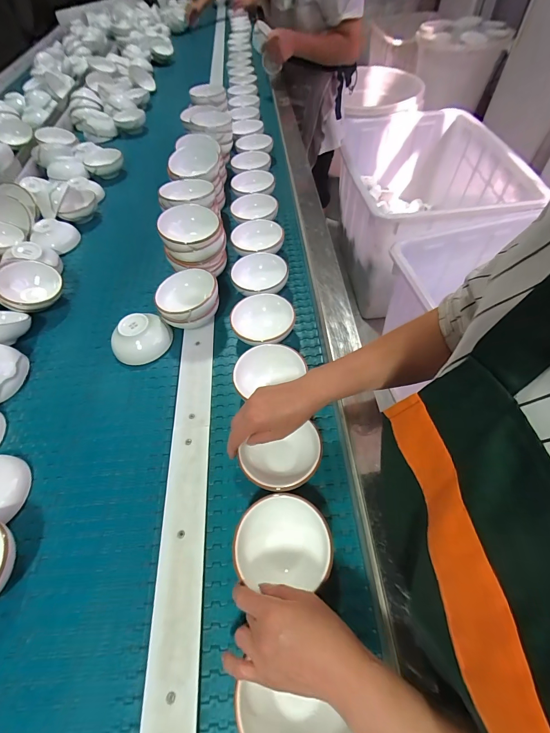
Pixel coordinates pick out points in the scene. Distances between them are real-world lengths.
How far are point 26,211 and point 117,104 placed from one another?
24.96 inches

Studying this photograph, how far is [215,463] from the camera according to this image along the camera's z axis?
18.30 inches

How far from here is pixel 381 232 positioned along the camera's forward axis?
1.18 metres

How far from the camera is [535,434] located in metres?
0.17

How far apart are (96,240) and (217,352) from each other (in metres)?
0.48

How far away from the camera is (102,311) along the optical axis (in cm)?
64.6

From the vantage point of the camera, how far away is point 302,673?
0.879 ft

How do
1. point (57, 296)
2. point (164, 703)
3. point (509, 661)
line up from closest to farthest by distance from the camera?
point (509, 661) → point (164, 703) → point (57, 296)

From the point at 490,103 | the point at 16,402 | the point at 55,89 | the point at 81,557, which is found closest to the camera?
the point at 81,557

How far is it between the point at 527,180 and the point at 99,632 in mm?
1755

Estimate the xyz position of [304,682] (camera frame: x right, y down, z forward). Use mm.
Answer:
(24, 263, 269)

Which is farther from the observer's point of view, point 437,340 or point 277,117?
point 277,117

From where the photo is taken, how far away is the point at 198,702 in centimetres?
32.7

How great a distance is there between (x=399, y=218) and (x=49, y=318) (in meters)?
1.08

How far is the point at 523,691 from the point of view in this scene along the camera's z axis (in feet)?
0.49

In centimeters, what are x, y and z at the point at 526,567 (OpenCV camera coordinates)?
(12.5, 10.0, 16.1)

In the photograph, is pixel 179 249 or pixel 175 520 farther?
pixel 179 249

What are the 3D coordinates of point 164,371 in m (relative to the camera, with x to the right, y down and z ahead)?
(-0.190, 0.009, 0.558)

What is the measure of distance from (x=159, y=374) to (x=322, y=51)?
4.170 ft

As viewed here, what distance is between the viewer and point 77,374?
564 millimetres

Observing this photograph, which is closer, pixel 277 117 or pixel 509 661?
pixel 509 661

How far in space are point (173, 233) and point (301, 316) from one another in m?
0.28

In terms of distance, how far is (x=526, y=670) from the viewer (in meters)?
0.15
